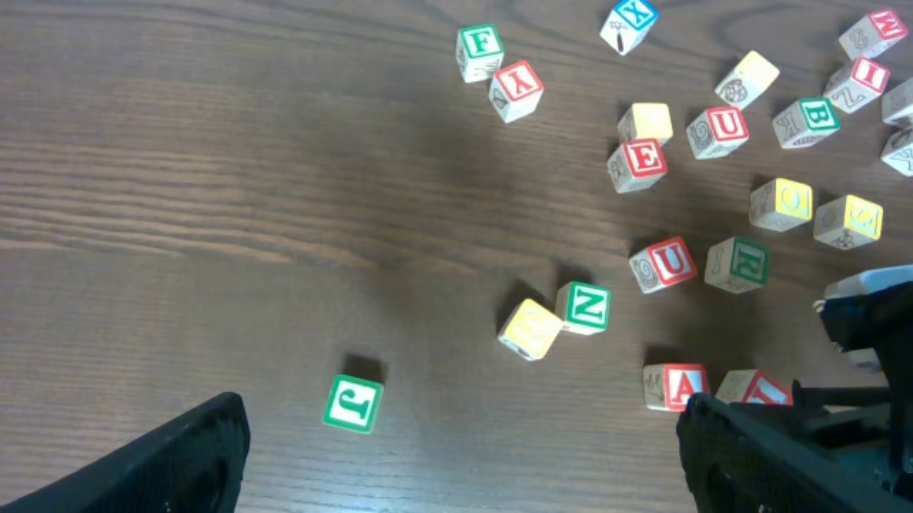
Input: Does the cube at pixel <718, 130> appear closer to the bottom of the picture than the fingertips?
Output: no
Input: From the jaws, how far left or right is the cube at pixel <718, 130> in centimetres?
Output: 20.5 cm to the right
